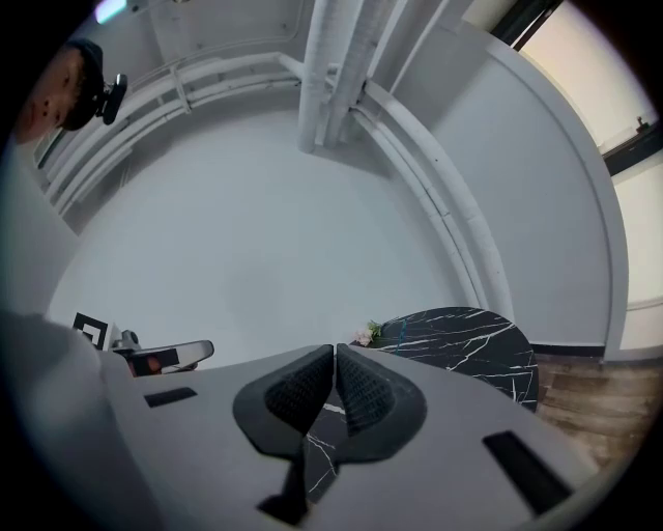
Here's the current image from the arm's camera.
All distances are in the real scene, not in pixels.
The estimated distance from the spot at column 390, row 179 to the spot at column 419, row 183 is 50 centimeters.
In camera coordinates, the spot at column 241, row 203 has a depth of 86 centimeters.
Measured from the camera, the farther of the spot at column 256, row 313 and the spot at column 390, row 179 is the spot at column 390, row 179.
